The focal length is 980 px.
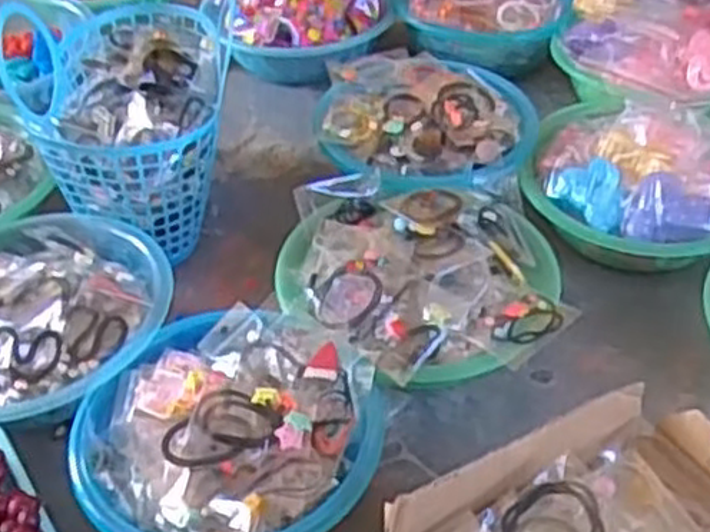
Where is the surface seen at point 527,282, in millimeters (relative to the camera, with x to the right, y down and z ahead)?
(148, 14, 836)

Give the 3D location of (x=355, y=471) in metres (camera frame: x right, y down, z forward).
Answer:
(0.001, 0.144, 0.684)

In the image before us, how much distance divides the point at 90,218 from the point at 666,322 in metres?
0.539

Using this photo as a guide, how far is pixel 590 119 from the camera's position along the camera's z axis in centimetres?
100.1

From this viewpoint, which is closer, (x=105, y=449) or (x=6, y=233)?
(x=105, y=449)

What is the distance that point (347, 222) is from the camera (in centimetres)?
90.2

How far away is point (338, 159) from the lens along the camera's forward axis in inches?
37.91

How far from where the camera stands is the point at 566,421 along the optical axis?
591mm

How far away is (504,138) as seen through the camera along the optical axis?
94.9cm

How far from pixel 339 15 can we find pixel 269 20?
8.3cm

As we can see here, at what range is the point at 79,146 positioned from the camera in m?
0.872

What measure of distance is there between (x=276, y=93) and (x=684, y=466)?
29.00 inches

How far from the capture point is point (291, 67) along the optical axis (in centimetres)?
116.6

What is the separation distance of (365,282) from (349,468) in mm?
180

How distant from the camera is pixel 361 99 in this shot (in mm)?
1036

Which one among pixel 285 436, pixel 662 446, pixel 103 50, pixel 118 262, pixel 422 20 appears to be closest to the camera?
pixel 662 446

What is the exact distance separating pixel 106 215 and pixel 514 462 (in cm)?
49.0

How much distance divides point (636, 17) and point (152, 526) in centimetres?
78.4

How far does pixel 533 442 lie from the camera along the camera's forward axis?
1.909 feet

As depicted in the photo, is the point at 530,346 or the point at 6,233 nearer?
the point at 530,346

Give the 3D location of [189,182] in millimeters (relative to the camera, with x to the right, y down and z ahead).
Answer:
(-151, -77, 895)

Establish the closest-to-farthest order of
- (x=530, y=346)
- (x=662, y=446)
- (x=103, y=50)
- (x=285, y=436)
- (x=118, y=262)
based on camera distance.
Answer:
(x=662, y=446), (x=285, y=436), (x=530, y=346), (x=118, y=262), (x=103, y=50)

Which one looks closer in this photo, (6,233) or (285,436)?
(285,436)
